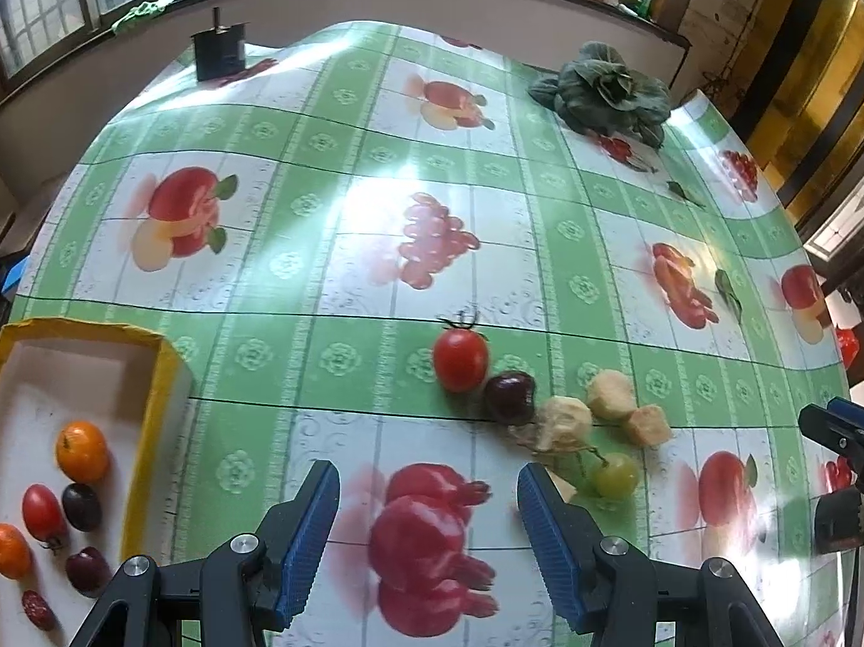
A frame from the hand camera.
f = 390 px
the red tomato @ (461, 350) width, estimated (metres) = 0.03
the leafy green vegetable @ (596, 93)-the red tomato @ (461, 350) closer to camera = red tomato
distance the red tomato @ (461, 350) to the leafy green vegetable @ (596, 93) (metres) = 0.38
